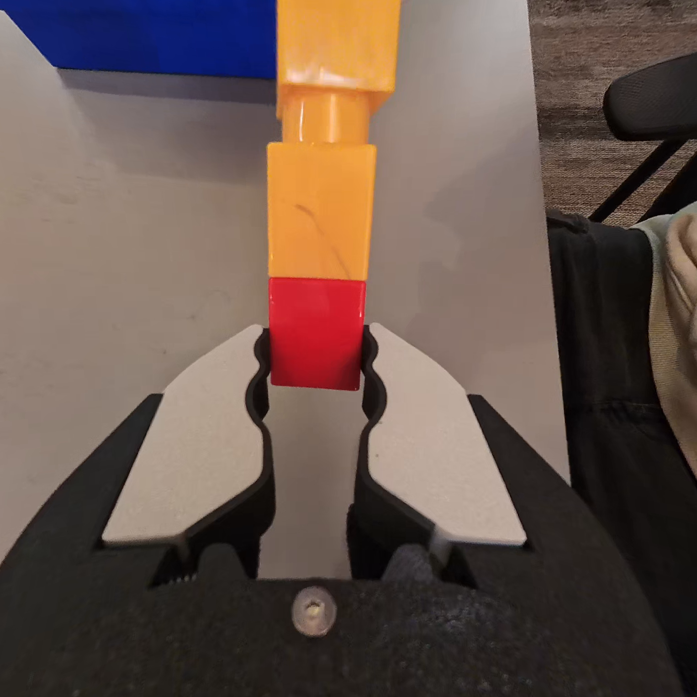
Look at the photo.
At what distance from the camera does the spot at (558, 145) appear? (Unit: cm) 122
Could you tell me how far apart the spot at (203, 371) and the spot at (493, 403) really are? (Unit: cm) 20
Guess how far the spot at (415, 344) is from the lens. (Unit: cm) 25
how far away is the spot at (41, 376) from the camera in this shot
(Unit: cm) 25
